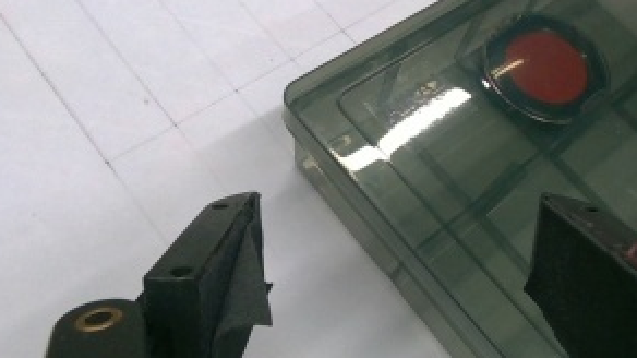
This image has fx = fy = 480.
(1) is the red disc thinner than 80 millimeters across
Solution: yes
